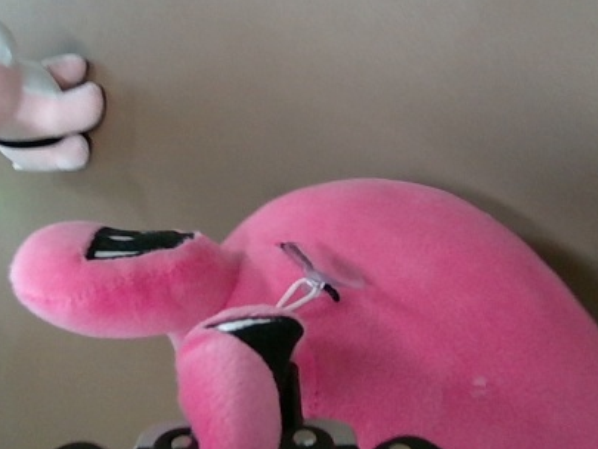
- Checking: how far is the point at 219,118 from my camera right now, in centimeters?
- That's 43.4 cm.
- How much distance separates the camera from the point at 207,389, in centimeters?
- I'd estimate 13.0 cm.
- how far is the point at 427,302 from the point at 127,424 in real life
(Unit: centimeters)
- The distance is about 43.9 cm.
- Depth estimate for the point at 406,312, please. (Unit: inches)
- That's 6.9 in.
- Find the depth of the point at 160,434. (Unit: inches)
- Around 4.9 in.
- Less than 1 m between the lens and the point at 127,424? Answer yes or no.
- Yes.
